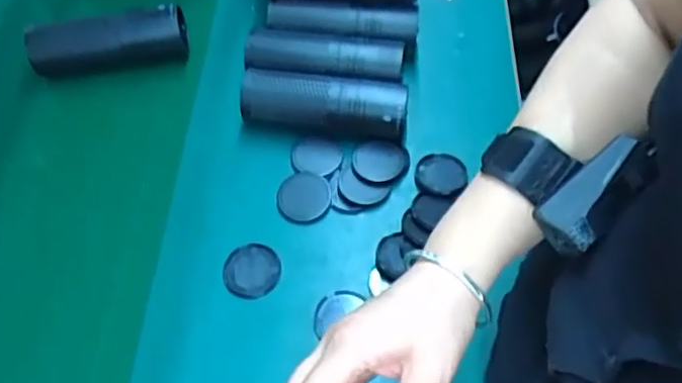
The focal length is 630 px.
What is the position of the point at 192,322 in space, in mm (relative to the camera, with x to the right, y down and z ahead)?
(-128, 113, 545)

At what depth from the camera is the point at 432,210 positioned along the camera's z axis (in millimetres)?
572

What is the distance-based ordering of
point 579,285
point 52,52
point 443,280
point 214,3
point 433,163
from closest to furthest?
point 579,285
point 443,280
point 433,163
point 52,52
point 214,3

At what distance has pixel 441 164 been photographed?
606 mm

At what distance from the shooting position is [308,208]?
59.1cm

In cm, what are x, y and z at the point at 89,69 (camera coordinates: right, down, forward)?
(-28.2, -13.8, 70.4)

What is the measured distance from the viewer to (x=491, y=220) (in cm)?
35.5

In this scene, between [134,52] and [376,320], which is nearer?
[376,320]

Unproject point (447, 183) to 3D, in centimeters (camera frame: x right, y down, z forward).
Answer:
(10.1, -0.8, 59.1)

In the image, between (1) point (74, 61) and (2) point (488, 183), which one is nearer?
(2) point (488, 183)

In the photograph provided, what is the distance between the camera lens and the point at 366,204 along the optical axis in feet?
1.926

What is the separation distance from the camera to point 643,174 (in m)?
0.333

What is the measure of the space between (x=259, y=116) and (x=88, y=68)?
0.219 m

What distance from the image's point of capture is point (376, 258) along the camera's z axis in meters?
0.551

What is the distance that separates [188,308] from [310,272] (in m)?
0.110

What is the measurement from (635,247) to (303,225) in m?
0.355

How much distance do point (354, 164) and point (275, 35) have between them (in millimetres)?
164

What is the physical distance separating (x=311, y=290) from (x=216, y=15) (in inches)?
20.18

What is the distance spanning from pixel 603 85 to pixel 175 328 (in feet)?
1.289

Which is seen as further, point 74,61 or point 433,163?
point 74,61

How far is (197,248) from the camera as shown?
0.600 meters

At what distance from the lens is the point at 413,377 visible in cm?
33.1

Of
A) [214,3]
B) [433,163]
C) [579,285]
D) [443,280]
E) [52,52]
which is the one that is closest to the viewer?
[579,285]
